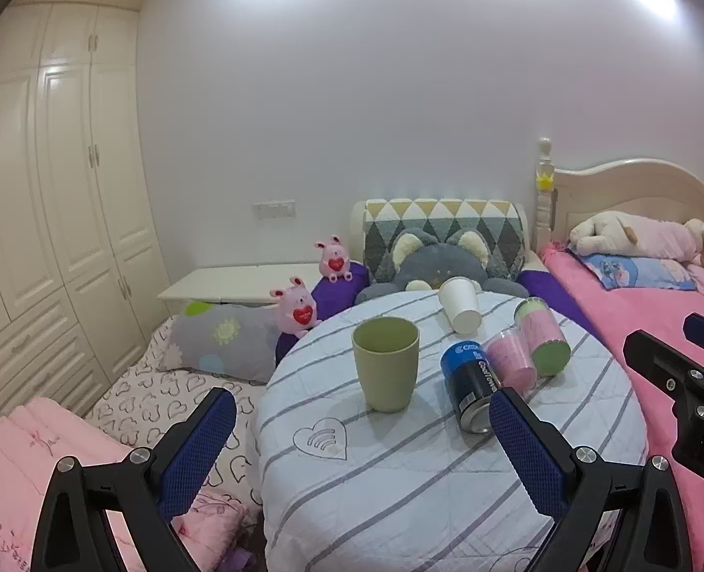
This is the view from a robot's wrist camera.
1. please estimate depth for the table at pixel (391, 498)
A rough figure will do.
250 millimeters.
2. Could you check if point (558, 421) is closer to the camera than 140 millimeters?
No.
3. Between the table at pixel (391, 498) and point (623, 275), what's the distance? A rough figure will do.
1190 millimeters.
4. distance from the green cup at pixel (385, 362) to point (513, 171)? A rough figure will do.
1234 millimeters.
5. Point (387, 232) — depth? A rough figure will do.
1238 millimeters.
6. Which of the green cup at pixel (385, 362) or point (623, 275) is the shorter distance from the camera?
The green cup at pixel (385, 362).
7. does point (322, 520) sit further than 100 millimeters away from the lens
Yes.
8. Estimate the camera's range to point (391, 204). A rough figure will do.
1297 millimeters.
